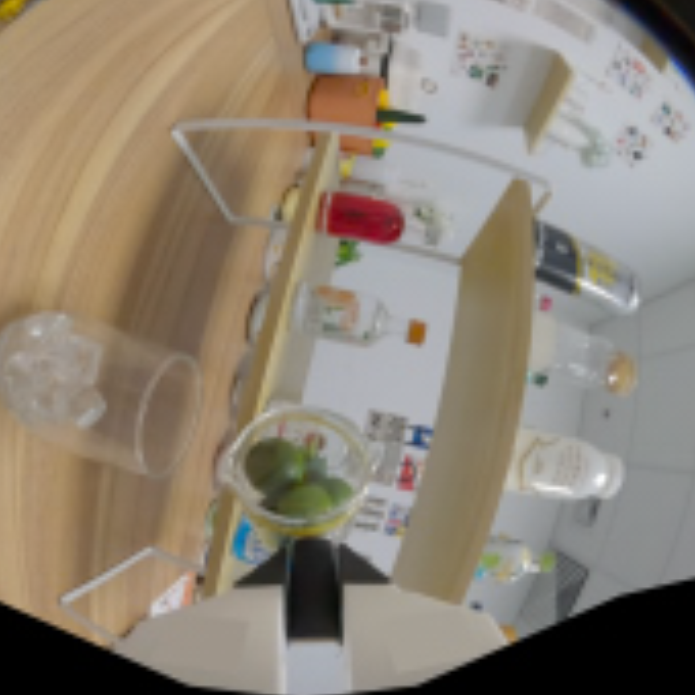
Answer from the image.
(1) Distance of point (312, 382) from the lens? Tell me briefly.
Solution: From the lens, point (312, 382) is about 206.7 cm away.
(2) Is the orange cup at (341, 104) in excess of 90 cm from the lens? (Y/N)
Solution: N
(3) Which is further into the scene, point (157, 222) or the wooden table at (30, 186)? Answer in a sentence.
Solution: Between point (157, 222) and the wooden table at (30, 186), the one lying at greater depth is point (157, 222).
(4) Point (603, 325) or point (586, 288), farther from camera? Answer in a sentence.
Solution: Between point (603, 325) and point (586, 288), the greater distance from the camera belongs to point (603, 325).
